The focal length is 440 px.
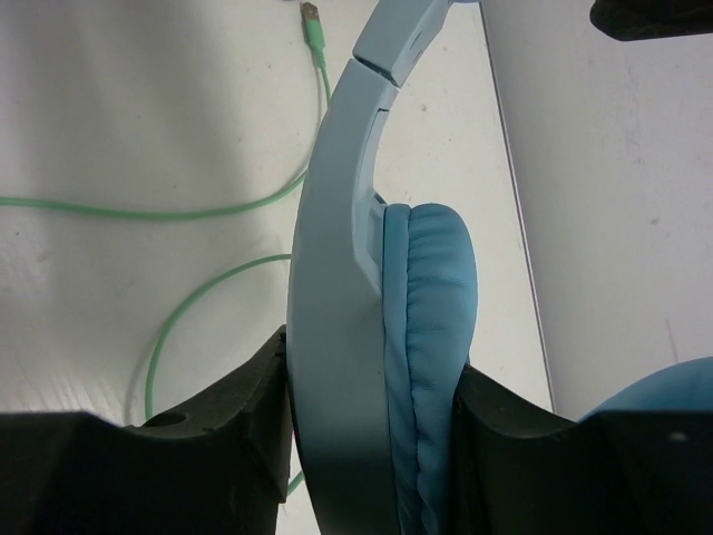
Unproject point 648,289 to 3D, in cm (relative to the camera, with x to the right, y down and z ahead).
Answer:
(37.0, 2.4, 55.9)

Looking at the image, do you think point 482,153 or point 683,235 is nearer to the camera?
point 482,153

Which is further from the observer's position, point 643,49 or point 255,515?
point 643,49

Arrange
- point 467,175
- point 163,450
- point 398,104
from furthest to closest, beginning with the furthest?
point 467,175 → point 398,104 → point 163,450

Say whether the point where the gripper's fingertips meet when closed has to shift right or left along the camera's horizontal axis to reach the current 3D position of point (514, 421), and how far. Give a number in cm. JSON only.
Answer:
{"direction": "right", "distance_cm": 2.7}

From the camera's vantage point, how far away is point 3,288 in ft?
0.579

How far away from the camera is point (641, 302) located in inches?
22.46

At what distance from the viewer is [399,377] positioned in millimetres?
92

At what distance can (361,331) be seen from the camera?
0.095m

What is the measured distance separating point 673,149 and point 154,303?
0.558 m

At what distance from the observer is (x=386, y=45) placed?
100mm

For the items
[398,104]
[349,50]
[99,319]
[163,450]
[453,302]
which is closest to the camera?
[163,450]

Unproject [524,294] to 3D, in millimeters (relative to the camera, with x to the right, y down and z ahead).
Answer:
(203, 30, 547)

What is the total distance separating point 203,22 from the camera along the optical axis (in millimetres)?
241

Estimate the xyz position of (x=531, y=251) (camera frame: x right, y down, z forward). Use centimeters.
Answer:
(24.8, -2.8, 63.6)

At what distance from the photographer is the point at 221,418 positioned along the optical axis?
75 millimetres

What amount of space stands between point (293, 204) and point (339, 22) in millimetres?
144

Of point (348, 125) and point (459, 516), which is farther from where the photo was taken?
point (348, 125)

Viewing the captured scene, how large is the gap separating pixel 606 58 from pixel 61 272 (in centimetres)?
57.6

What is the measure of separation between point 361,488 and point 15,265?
173 mm

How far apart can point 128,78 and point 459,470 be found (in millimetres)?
230

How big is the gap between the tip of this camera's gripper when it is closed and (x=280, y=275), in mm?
139

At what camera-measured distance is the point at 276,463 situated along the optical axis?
3.52 inches

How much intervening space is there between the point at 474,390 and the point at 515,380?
476mm

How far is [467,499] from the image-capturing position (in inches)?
2.53

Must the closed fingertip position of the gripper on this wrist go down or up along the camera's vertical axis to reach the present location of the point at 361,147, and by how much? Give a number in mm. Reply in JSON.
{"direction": "up", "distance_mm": 50}

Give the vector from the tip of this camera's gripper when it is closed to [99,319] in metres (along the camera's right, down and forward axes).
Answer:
(-0.120, -0.001, 0.053)
